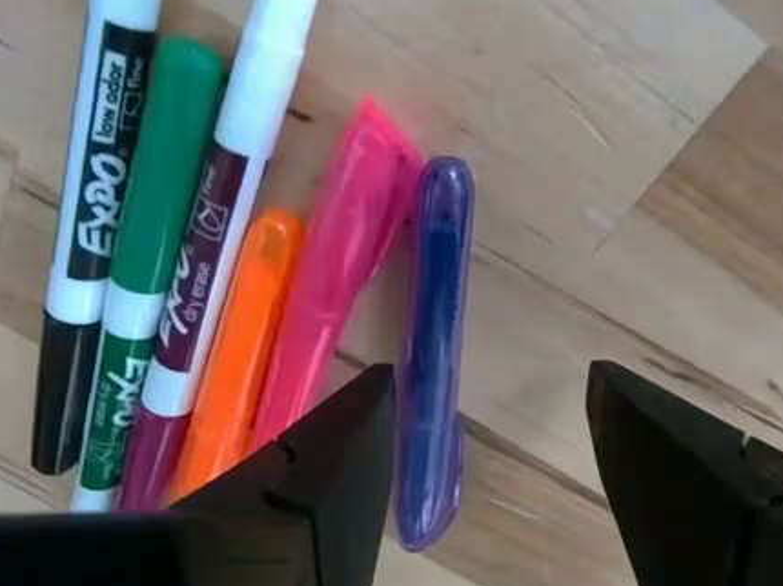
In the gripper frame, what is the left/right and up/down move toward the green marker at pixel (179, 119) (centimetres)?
5.5 centimeters left, 4.7 centimeters up
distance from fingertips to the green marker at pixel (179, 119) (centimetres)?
7.3 centimeters
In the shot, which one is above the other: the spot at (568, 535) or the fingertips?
the fingertips
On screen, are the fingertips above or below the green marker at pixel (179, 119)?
below
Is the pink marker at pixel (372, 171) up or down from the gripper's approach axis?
up
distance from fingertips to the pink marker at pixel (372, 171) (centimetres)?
4.5 centimeters
